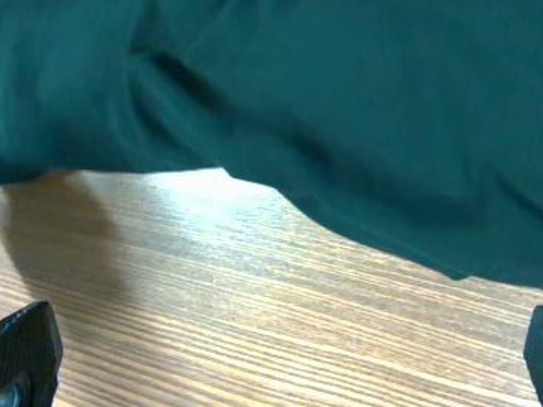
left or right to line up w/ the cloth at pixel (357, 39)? right
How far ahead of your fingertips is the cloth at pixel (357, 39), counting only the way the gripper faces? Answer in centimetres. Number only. 20.5
